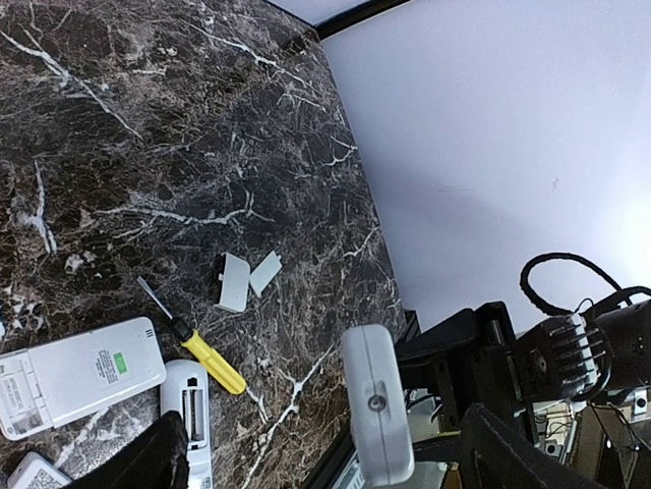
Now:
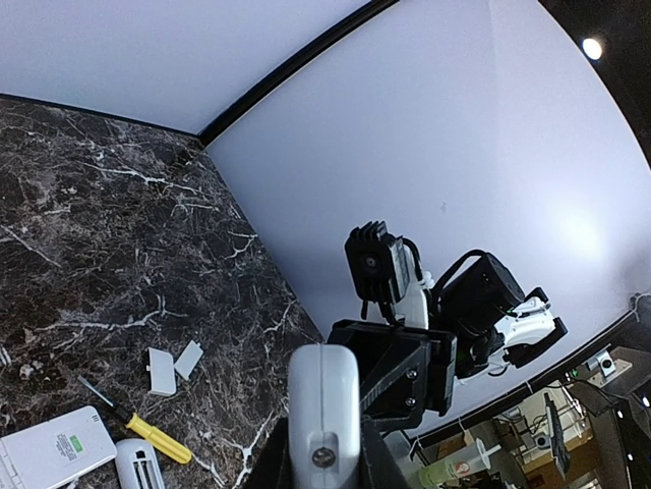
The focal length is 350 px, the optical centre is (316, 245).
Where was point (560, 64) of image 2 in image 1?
out of view
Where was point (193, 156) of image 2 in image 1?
[309, 46]
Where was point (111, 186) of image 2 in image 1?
[217, 57]
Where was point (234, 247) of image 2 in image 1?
[333, 154]
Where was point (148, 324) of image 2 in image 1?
[229, 223]
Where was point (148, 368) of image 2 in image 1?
[220, 276]
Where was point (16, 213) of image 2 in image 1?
[98, 66]
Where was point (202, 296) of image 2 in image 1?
[293, 202]
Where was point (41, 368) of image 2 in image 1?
[93, 261]
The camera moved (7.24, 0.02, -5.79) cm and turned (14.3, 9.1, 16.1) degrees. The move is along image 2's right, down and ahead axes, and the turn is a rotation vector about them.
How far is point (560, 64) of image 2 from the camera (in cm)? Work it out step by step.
In image 1: out of view, so can't triangulate
Depth by eye ≈ 62.7 cm
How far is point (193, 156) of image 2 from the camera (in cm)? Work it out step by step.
In image 1: (309, 46)
Lens distortion: too large to triangulate
Depth by eye ≈ 75.1 cm
